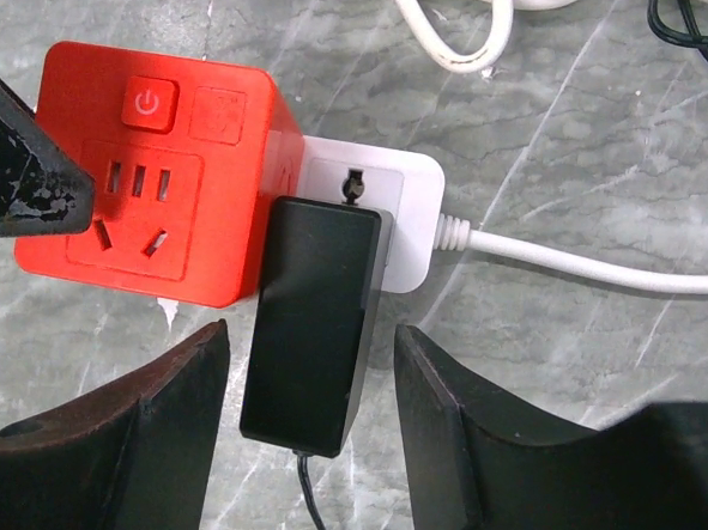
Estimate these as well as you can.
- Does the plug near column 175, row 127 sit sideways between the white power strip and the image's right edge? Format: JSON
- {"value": "no"}
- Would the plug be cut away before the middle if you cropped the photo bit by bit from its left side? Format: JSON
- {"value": "yes"}
